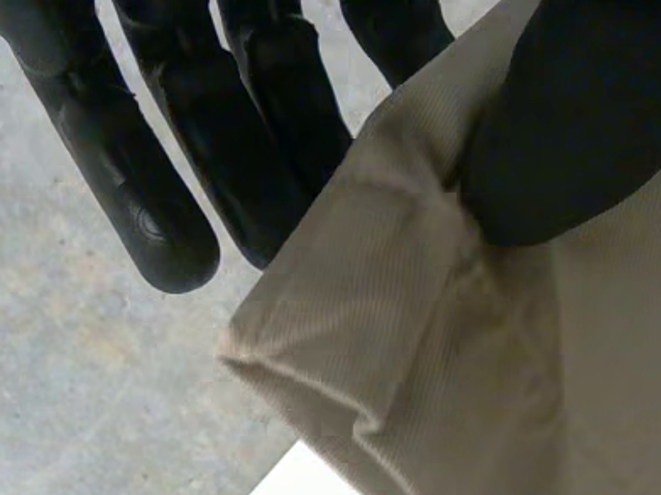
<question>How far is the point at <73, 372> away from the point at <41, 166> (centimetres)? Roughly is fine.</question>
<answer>Straight line: 17 centimetres.</answer>
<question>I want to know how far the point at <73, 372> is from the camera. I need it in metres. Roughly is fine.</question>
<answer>Roughly 0.55 metres from the viewpoint.</answer>
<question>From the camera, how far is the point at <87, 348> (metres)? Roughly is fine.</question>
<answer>Its depth is about 0.55 metres.</answer>
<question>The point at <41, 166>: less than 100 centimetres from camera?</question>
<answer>Yes</answer>
